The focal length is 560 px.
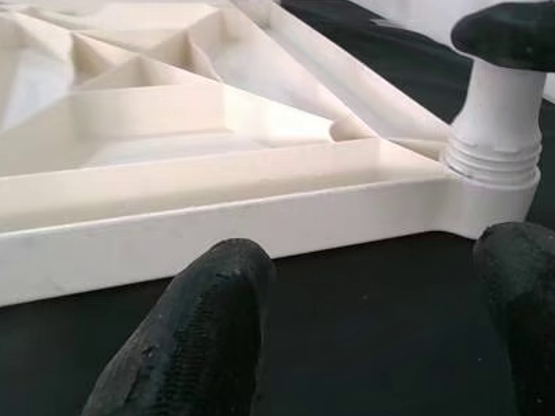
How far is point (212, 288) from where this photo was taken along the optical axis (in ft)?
0.266

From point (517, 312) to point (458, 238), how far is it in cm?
25.3

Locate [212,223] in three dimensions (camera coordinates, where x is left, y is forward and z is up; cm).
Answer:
(2.9, 25.6, -0.7)

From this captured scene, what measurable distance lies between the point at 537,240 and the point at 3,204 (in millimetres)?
244

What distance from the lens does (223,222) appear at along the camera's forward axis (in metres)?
0.262

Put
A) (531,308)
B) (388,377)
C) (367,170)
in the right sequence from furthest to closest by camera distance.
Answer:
(367,170) > (388,377) > (531,308)

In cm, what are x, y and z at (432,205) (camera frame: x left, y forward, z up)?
(-8.5, 29.7, 0.1)

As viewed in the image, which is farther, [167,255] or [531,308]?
[167,255]

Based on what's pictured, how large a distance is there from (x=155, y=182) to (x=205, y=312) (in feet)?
0.681

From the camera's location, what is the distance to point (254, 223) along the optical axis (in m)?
0.264

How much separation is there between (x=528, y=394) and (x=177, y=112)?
331 millimetres

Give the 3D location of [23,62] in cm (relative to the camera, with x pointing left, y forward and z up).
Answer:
(20.8, 47.9, 12.1)

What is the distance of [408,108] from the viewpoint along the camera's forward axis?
0.372 metres

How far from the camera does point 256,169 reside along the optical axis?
28.9 centimetres

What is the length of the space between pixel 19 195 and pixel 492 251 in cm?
23.1

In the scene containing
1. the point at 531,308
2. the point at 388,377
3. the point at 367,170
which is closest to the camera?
the point at 531,308

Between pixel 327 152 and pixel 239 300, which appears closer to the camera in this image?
pixel 239 300

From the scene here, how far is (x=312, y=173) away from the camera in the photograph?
0.988 ft

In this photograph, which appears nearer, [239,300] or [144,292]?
[239,300]

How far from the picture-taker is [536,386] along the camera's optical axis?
72 millimetres

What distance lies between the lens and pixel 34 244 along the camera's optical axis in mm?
237

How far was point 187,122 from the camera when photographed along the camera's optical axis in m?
0.381

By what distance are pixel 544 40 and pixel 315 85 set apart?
204mm
